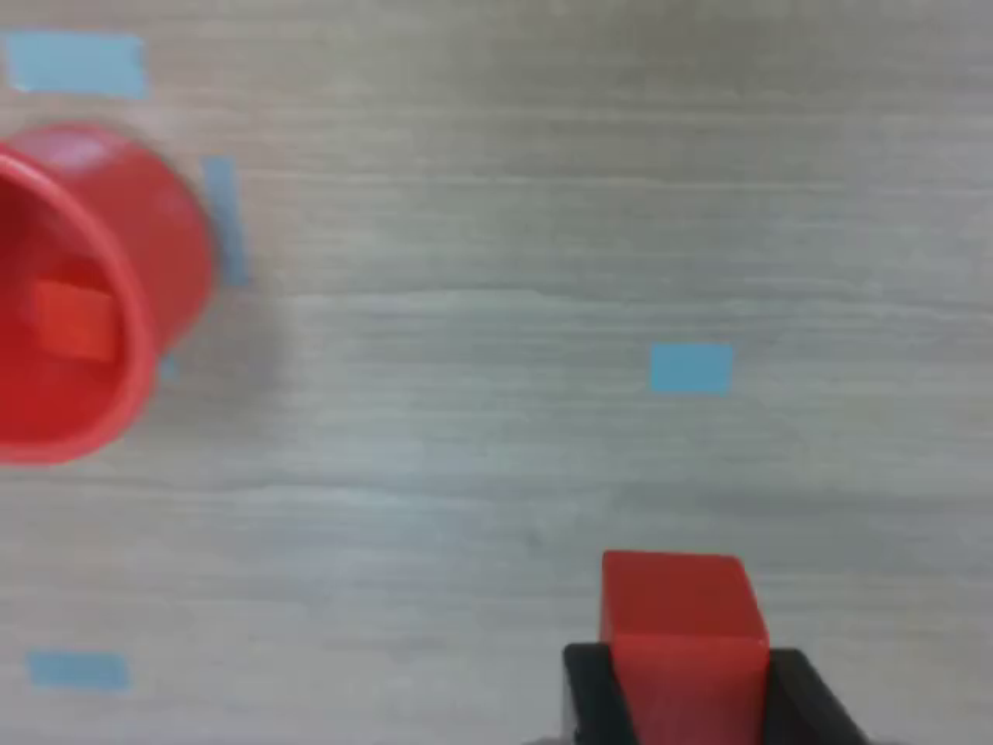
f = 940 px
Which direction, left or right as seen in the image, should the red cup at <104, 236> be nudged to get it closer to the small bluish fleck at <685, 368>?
Right
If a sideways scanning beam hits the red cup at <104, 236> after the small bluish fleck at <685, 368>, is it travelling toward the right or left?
Left
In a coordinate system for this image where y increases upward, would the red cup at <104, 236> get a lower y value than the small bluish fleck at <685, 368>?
No
